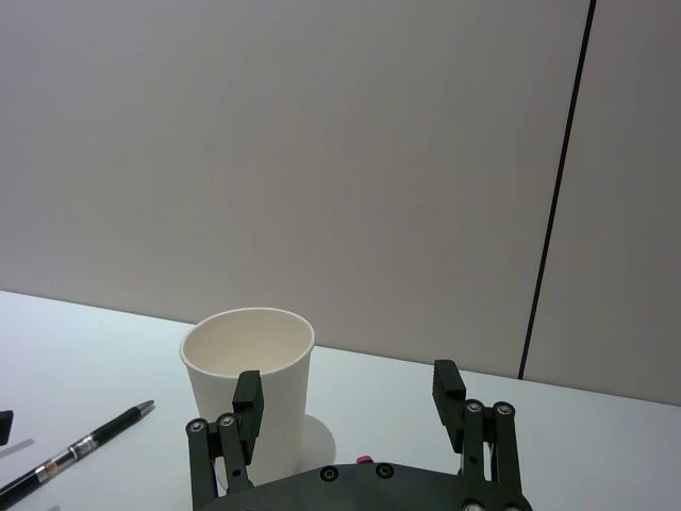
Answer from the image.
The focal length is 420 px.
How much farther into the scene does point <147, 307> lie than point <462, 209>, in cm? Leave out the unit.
15.0
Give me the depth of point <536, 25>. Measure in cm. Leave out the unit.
30.9
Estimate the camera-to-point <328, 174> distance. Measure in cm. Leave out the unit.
39.8
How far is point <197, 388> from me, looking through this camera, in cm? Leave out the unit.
25.7
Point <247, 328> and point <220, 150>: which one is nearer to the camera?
point <247, 328>
